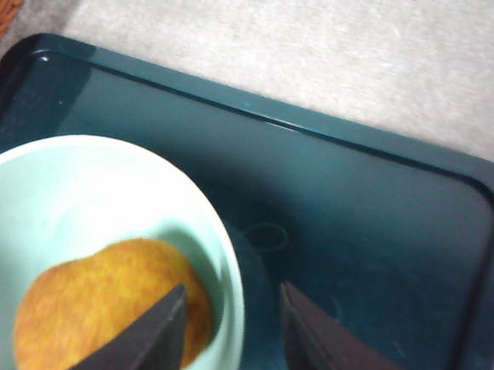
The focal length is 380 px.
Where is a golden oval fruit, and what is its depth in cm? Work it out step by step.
Location: (97, 308)
Edge pixels: (14, 324), (207, 297)
Size in pixels = sqrt((207 - 14)^2 + (324 - 297)^2) = 195 px
Real size: about 7.0 cm
Depth = focal length * real size / size in pixels = 380 * 7.0 / 195 = 13.6 cm
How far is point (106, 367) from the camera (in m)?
0.076
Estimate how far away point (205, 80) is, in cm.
19.2
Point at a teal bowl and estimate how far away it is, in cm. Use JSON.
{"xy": [55, 196], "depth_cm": 16.1}
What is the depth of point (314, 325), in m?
0.092
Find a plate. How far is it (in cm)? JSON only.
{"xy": [361, 222], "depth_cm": 16.6}
